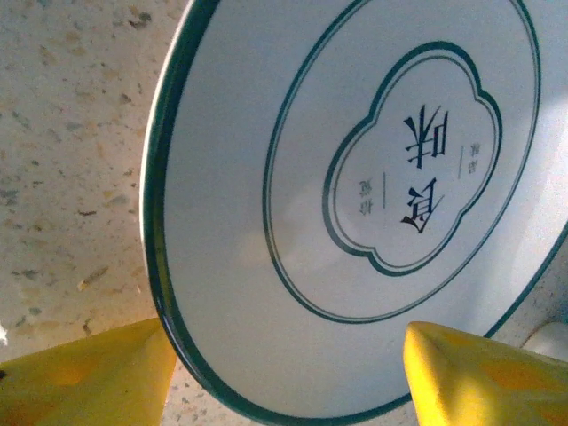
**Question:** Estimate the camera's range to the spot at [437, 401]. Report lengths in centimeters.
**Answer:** 7.4 centimeters

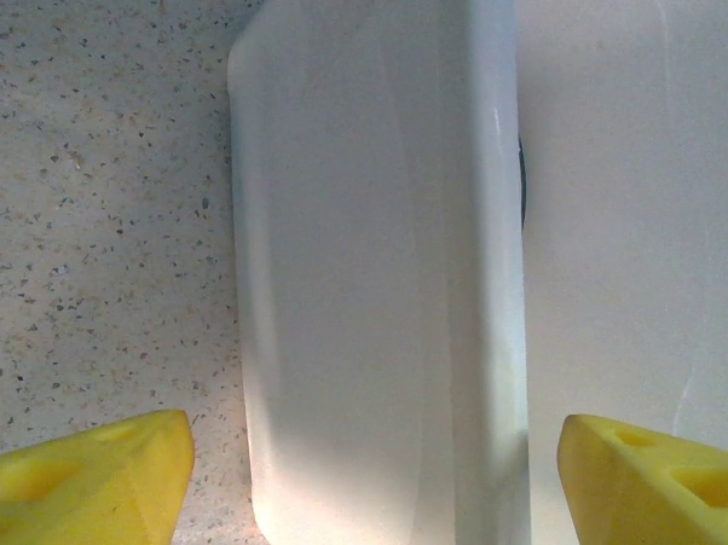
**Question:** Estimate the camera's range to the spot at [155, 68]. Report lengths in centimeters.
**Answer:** 21.6 centimeters

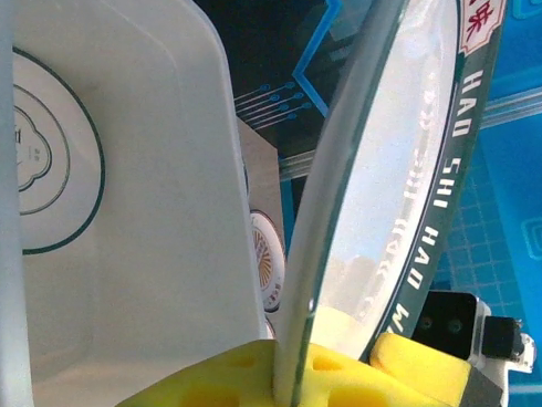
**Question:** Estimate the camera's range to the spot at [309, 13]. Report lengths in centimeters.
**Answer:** 59.9 centimeters

